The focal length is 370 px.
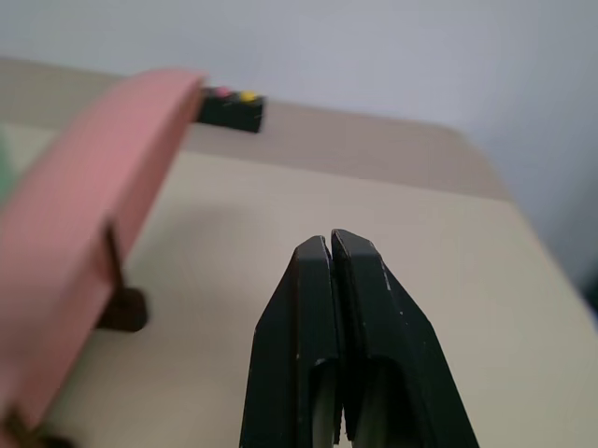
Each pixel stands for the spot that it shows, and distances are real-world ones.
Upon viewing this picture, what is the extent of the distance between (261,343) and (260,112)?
0.476 metres

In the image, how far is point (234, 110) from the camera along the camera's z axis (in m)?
0.505

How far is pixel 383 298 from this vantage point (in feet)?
0.217

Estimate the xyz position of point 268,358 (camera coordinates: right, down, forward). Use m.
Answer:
(-0.004, 0.022, 0.061)

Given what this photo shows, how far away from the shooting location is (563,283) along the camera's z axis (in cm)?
35.5

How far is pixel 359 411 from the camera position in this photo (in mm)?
64

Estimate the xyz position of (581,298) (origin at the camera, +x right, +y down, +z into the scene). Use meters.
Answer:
(0.272, 0.071, 0.341)

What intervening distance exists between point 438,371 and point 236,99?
0.490m

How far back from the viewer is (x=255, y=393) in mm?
56

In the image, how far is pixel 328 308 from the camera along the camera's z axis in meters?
0.065

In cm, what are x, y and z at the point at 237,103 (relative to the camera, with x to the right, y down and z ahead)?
(-7.5, -16.3, 49.8)

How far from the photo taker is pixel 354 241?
84 mm

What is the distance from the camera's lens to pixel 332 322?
63 mm

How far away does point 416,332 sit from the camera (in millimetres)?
63
